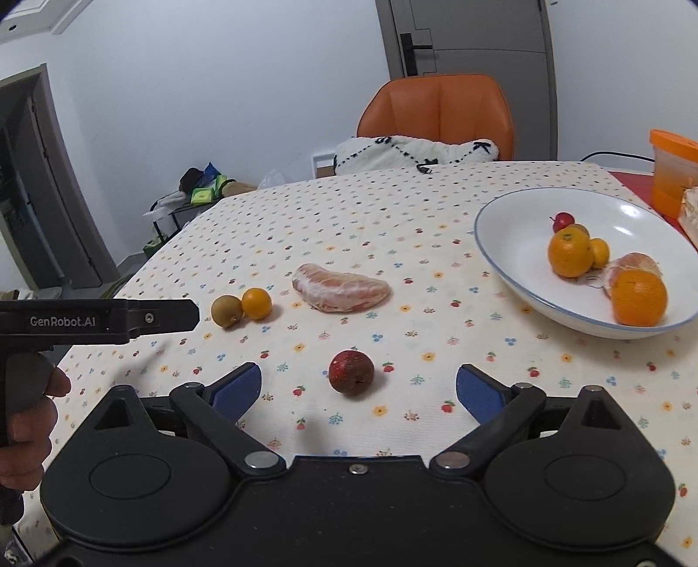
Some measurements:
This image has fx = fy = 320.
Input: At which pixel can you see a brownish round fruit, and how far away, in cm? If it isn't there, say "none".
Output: column 226, row 311, 24.4cm
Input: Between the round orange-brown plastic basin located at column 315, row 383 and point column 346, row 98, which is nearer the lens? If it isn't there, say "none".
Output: none
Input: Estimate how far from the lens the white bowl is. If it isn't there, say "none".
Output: 25.6cm
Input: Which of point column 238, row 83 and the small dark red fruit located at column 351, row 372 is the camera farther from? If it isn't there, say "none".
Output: point column 238, row 83
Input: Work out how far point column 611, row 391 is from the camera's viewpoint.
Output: 13.9cm
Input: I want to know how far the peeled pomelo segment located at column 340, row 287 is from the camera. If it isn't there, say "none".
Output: 23.7cm
